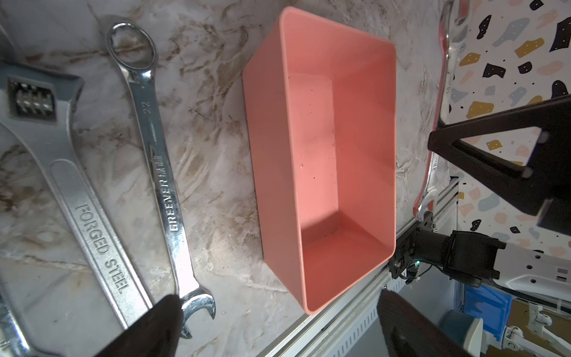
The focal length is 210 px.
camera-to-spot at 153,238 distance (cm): 17.9
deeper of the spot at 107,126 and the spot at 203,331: spot at 203,331
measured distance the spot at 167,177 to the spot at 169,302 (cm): 12.0
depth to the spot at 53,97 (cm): 13.0
